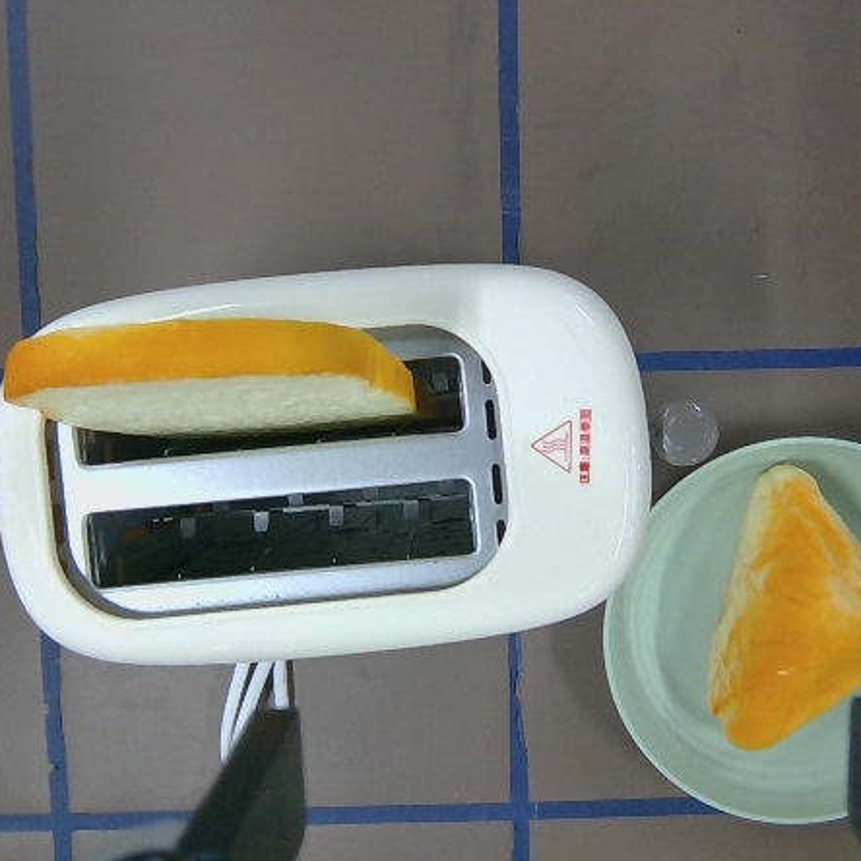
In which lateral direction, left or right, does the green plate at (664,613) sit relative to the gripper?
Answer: right
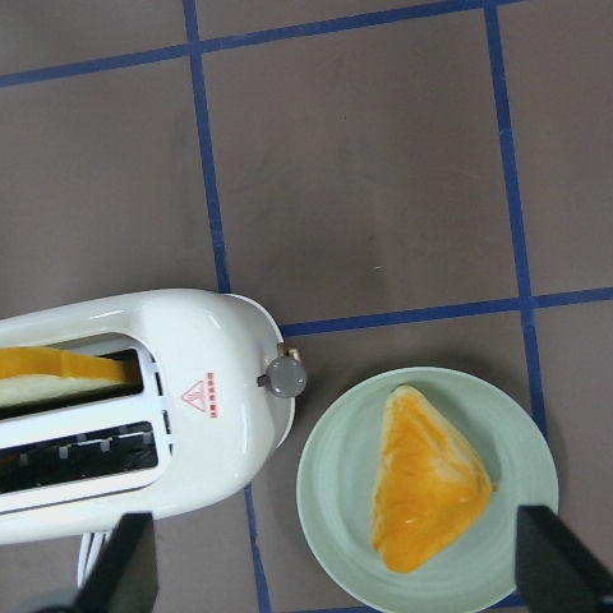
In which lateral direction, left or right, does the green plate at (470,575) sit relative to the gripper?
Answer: right
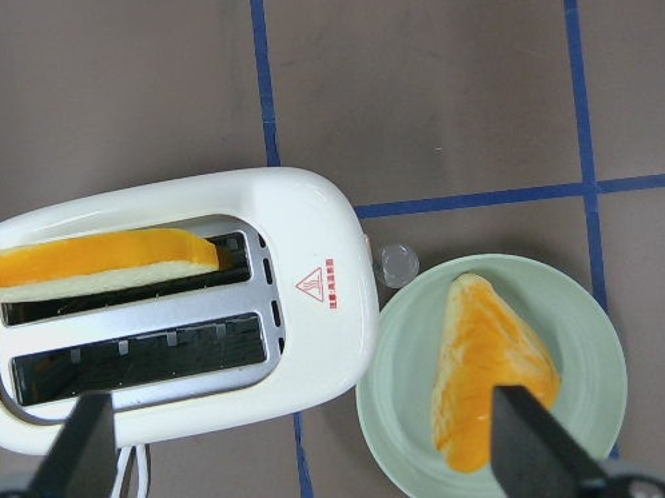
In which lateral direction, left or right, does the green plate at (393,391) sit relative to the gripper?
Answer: right
